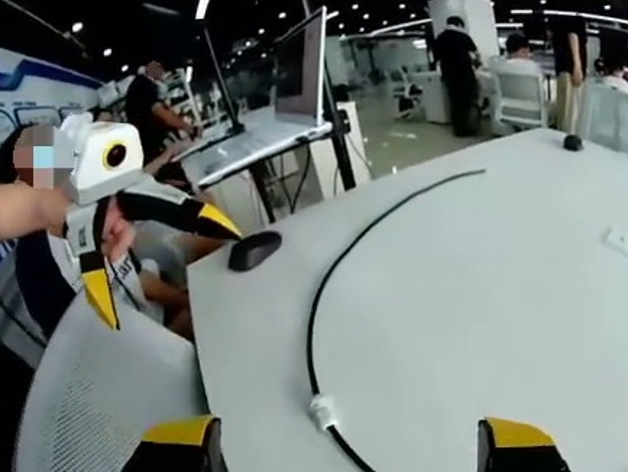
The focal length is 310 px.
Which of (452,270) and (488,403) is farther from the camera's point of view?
(452,270)

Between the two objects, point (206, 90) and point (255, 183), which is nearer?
point (255, 183)

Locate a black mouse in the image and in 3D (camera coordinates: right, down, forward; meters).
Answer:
(253, 248), at (-0.094, 0.018, 0.473)

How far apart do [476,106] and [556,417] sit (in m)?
3.679

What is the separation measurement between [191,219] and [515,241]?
16.38 inches

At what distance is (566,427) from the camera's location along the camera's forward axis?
0.149 meters

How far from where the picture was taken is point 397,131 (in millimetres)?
3852

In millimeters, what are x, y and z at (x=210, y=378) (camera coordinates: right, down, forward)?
(-121, 157, 307)

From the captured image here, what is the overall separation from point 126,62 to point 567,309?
505.1 centimetres

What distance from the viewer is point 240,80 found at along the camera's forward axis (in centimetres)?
445.5

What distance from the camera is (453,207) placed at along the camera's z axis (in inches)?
19.04

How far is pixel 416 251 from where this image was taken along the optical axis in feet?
1.343

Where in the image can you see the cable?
(323, 287)

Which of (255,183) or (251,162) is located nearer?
(251,162)

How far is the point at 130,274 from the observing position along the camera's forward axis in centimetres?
67.9

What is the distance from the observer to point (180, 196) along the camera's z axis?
28.8cm

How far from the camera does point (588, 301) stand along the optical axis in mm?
243

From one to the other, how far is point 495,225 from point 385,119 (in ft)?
14.699

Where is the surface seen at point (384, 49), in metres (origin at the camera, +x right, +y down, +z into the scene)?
(1.163, -3.396, 4.693)
